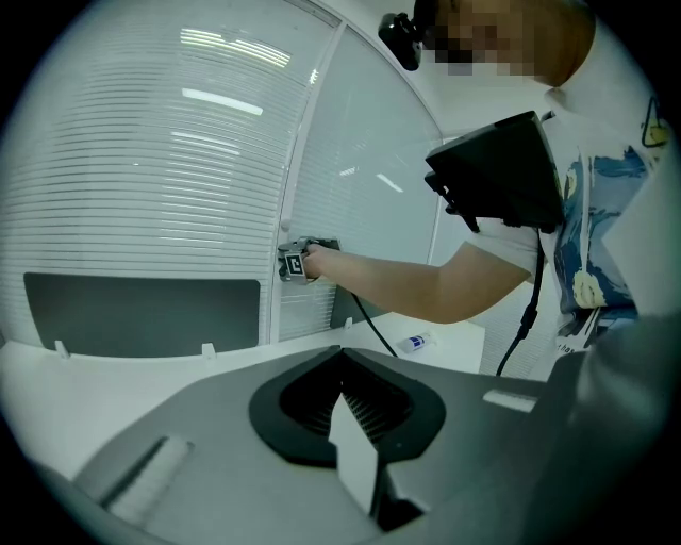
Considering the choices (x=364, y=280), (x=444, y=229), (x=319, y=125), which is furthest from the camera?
(x=444, y=229)

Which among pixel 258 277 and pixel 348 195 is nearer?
pixel 258 277

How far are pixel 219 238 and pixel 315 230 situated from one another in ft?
1.044

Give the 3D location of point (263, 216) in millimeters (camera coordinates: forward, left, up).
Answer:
(464, 243, 167)

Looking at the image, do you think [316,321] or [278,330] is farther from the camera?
[316,321]

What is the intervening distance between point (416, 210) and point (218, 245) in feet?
3.608

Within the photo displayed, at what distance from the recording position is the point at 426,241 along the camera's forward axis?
3.870ft

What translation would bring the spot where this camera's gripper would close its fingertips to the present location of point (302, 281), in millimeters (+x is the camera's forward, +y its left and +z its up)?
(249, 94, 26)

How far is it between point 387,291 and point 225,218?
46.7cm

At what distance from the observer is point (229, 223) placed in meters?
0.402

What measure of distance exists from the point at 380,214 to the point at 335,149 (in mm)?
371

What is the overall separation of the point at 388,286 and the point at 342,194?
1.611ft

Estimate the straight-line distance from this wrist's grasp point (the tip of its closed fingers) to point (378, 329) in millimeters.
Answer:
714

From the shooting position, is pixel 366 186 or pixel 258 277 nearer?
pixel 258 277

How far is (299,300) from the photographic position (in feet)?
1.876

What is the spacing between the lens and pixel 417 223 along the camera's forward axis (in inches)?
40.55

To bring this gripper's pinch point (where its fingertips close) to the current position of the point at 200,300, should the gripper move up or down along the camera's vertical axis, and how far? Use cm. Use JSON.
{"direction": "down", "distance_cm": 2.9}

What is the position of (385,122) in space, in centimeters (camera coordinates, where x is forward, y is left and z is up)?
(65.7, -23.8, 77.6)

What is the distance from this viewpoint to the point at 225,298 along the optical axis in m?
0.388

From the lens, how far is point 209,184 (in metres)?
0.338

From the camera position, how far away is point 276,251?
48.7 cm

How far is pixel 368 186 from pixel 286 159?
386 millimetres

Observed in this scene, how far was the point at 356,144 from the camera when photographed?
1.940 ft

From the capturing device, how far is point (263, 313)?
0.500 m

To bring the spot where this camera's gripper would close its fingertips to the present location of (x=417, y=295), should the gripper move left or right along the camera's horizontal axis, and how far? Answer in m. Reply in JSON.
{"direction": "right", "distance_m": 0.111}

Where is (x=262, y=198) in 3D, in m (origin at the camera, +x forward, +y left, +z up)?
(0.447, 0.243, 0.221)

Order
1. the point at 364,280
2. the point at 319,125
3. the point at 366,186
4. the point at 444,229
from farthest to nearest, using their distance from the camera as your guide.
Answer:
the point at 444,229, the point at 366,186, the point at 319,125, the point at 364,280
